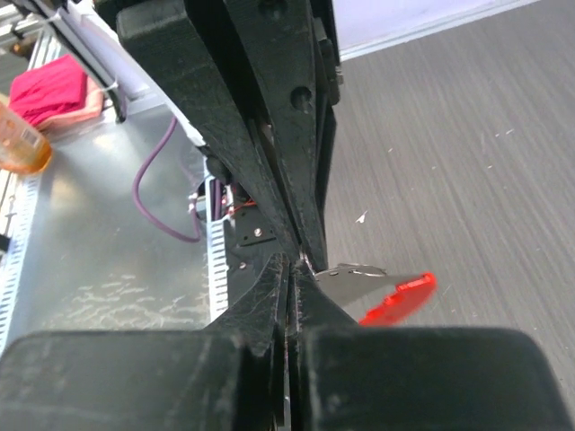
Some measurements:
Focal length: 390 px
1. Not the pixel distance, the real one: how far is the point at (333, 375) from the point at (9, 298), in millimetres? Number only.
763
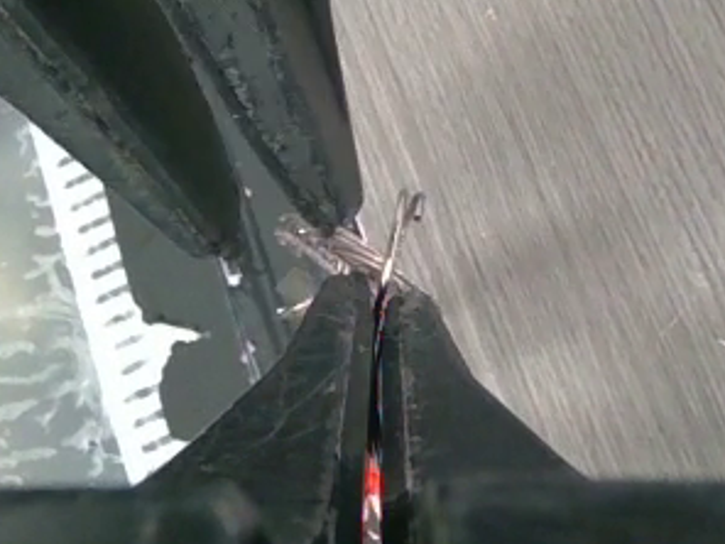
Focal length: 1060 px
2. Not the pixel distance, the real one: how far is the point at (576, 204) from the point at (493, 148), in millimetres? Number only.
40
